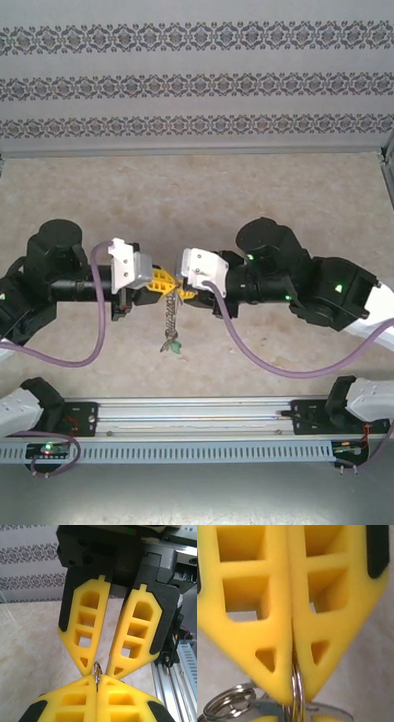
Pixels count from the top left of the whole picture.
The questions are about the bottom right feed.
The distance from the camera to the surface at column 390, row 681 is 48.0 centimetres.
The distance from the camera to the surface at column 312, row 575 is 8.2 centimetres.
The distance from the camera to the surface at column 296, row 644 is 8.1 centimetres.
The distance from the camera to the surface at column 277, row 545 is 7.5 centimetres.
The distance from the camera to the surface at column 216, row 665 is 42.7 centimetres.
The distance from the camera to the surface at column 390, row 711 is 45.9 centimetres.
